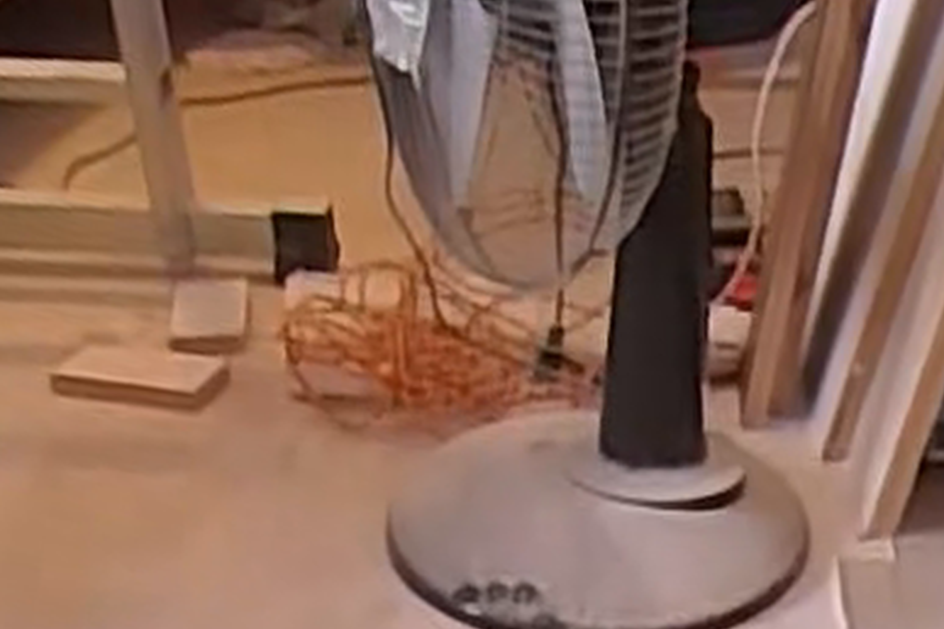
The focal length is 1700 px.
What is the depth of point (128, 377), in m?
1.431
